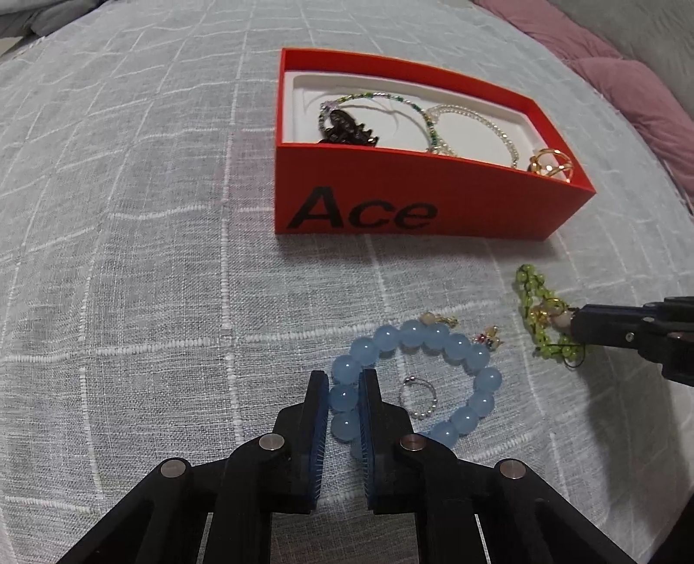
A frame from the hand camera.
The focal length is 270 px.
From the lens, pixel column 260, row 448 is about 3 in away.
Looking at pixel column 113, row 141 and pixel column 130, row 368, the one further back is pixel column 113, row 141.
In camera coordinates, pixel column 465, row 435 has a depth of 5 in.
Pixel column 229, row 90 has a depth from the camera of 7 in.
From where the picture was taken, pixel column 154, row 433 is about 4 in away.
